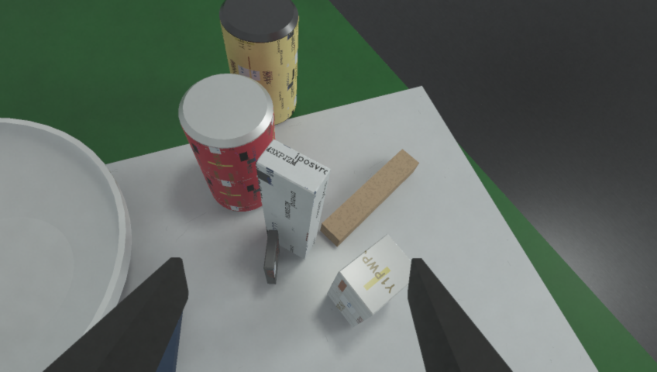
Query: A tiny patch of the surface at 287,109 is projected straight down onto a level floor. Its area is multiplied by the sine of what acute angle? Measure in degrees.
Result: 0
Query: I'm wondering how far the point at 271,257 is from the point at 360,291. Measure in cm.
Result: 7.4
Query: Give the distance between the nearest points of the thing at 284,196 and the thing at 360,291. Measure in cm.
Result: 3.7
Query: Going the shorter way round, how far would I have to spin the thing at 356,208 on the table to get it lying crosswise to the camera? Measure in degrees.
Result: 46
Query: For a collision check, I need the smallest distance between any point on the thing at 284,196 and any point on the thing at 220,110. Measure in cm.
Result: 2.1
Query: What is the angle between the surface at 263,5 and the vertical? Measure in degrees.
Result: 90
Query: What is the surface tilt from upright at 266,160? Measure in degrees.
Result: 90
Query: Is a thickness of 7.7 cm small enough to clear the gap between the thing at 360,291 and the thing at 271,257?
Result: no
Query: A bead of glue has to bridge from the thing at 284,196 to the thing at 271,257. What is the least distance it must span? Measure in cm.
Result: 0.5
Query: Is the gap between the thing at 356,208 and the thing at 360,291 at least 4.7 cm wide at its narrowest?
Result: no
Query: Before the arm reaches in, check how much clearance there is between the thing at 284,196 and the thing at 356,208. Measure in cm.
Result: 1.1
